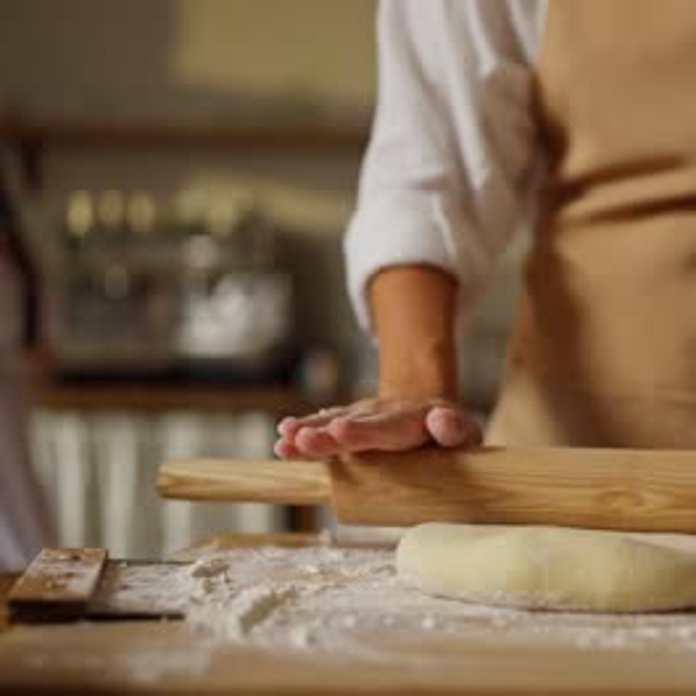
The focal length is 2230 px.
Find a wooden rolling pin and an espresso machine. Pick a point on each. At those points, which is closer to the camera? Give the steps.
Wooden rolling pin: at (602, 489), depth ≈ 115.8 cm
Espresso machine: at (167, 288), depth ≈ 342.8 cm
Comparison: 115.8 < 342.8
Closer to the camera: wooden rolling pin
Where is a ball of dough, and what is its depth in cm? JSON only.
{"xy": [573, 568], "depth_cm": 104.9}
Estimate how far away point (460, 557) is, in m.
1.067
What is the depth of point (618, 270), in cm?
141.0
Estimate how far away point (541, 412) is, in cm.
143.4
